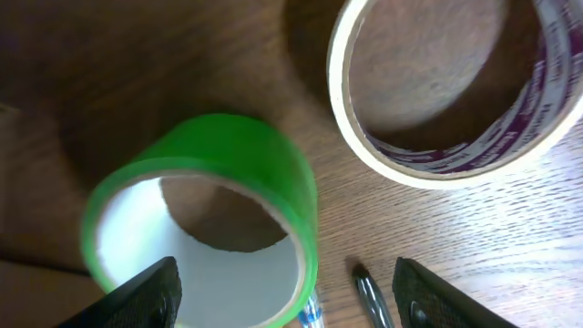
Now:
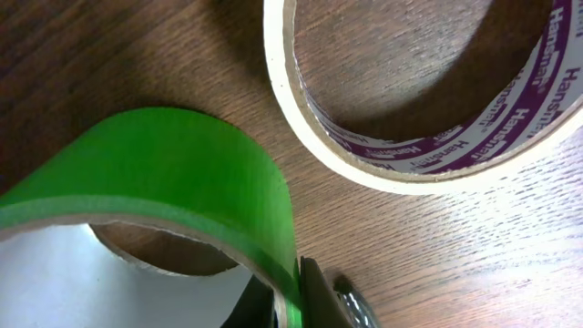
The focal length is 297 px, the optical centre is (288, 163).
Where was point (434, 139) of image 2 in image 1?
[444, 152]
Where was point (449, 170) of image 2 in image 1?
[453, 172]
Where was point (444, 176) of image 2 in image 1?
[449, 176]
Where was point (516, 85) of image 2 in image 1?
[509, 114]
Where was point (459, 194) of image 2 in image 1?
[463, 198]
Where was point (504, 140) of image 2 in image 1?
[497, 153]
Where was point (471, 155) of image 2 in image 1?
[471, 163]
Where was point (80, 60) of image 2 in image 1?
[188, 72]
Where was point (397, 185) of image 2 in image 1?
[413, 179]
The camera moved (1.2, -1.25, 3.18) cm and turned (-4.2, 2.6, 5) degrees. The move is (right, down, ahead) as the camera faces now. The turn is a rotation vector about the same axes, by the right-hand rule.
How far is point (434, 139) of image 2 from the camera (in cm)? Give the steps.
Match in image 1: (444, 152)
Lens distortion: small
With the camera's turn undone = (444, 152) rotated by (4.2, -2.6, -5) degrees = (426, 118)
Disparity in y = 118 − 139 = -21 px
Pixels from centre = 118 − 163 = -45 px
Depth = (focal length × move down − pixels from centre × move ahead) / disparity = (297 × (-1.25) − (-45) × 3.18) / (-21) = (-371.25 − (-143.1)) / (-21) = -228.15 / (-21) = 10.9 cm
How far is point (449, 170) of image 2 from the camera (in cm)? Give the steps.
Match in image 1: (453, 172)
Lens distortion: small
With the camera's turn undone = (453, 172) rotated by (4.2, -2.6, -5) degrees = (435, 137)
Disparity in y = 137 − 170 = -33 px
Pixels from centre = 137 − 163 = -26 px
Depth = (focal length × move down − pixels from centre × move ahead) / disparity = (297 × (-1.25) − (-26) × 3.18) / (-33) = (-371.25 − (-82.68)) / (-33) = -288.57 / (-33) = 8.7 cm
